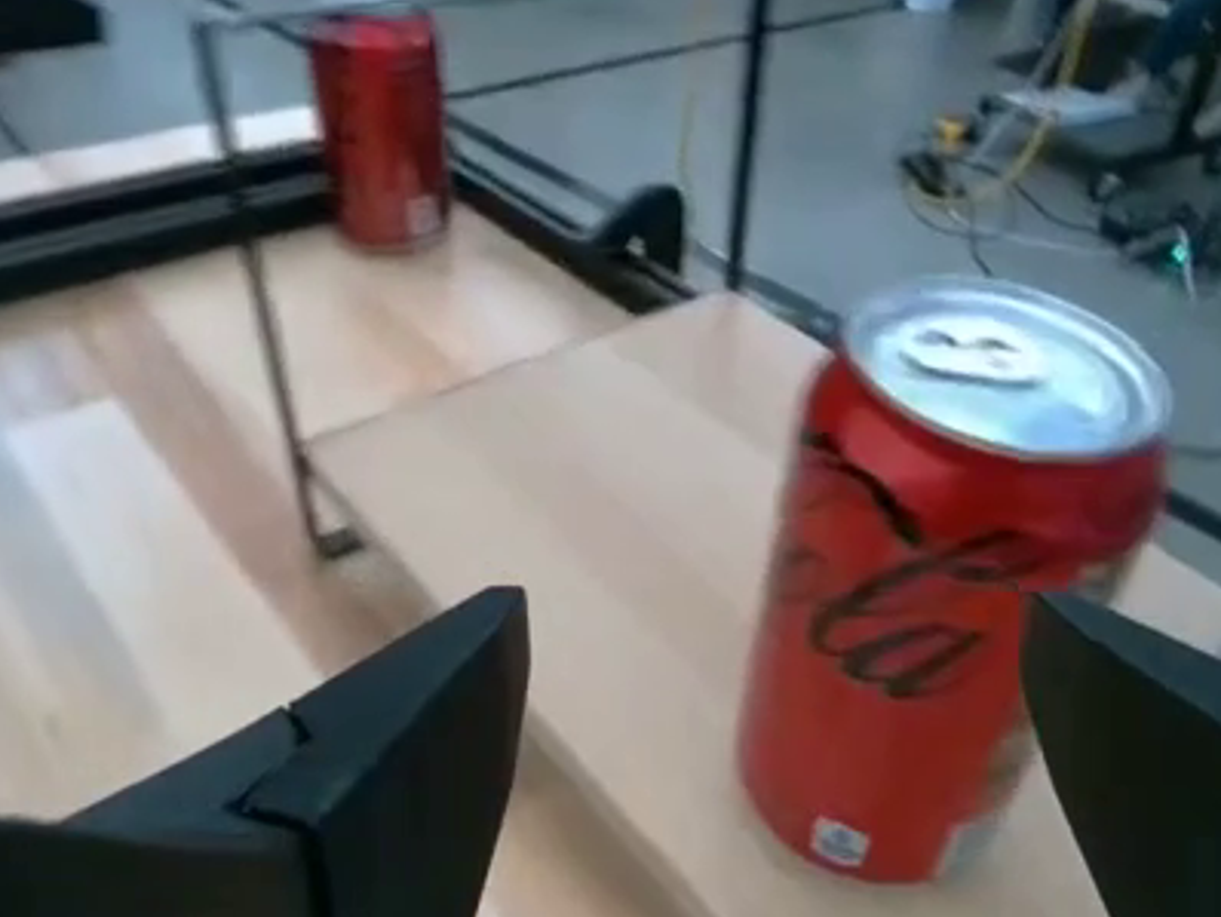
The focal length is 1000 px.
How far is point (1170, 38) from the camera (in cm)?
314.9
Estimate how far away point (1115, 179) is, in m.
2.811
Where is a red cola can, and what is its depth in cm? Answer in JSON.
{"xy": [970, 498], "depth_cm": 15.6}
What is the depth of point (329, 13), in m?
0.463
